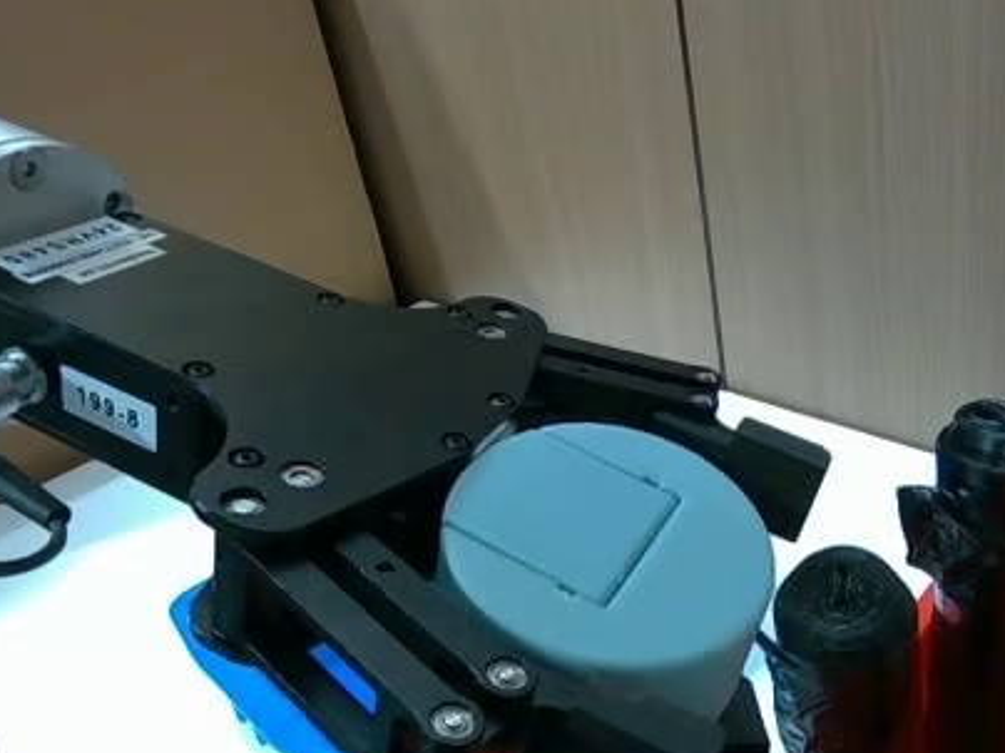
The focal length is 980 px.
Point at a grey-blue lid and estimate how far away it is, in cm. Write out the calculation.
Position in the image: (603, 543)
Edge pixels: (449, 498), (767, 605)
Size in pixels = √((767 - 449)² + (605 - 498)²) = 336 px
Actual size ≈ 4.8 cm
Distance = focal length · actual size / size in pixels = 980 · 4.8 / 336 = 14.0 cm
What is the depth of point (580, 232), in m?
0.746
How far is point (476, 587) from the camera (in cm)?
13.1
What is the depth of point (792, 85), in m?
0.550
